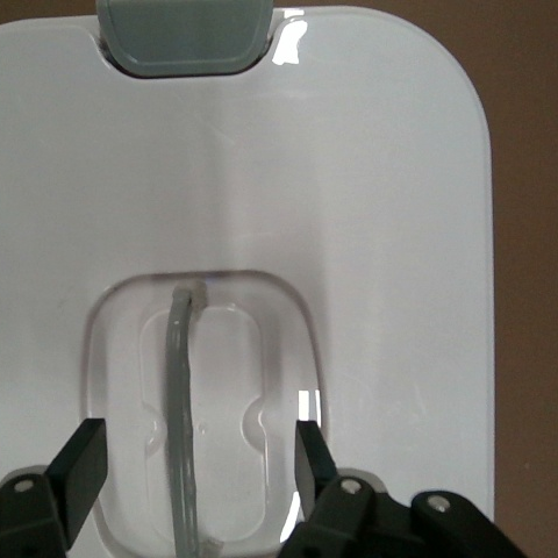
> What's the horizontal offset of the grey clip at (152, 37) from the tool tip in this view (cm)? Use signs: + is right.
-1.7
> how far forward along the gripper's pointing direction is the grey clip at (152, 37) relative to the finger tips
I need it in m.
0.013
